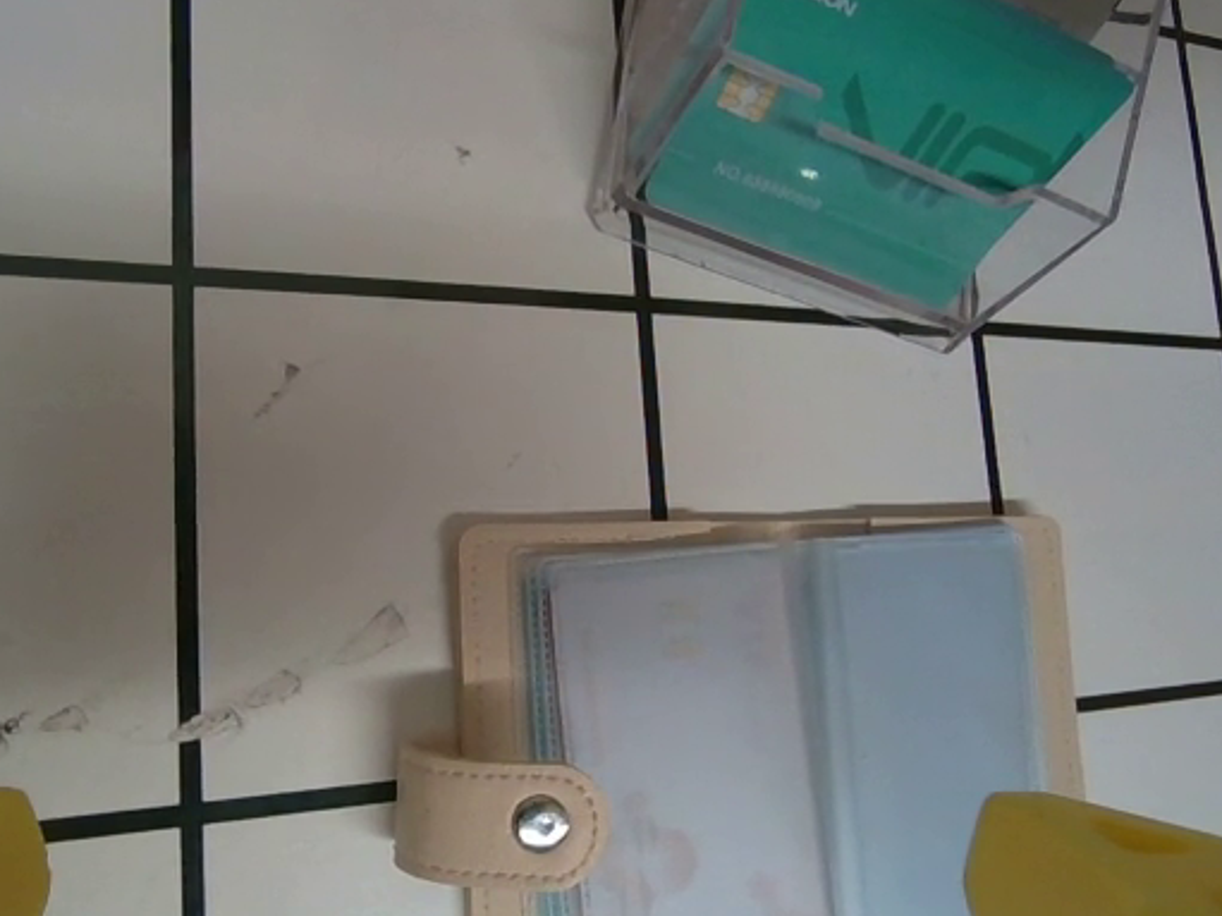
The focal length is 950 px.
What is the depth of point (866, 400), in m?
0.232
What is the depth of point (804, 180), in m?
0.203
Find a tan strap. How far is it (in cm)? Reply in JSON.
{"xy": [457, 807], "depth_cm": 16.1}
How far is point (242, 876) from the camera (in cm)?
16.9
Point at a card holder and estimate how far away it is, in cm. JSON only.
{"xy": [713, 838], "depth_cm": 19.4}
